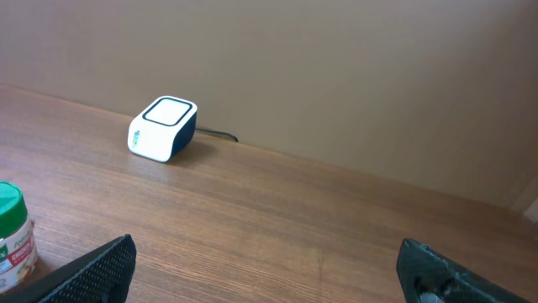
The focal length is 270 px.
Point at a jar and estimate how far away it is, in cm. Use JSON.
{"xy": [18, 245], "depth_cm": 24.1}
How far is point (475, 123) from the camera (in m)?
0.559
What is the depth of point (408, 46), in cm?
51.9
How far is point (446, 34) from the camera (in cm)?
50.1
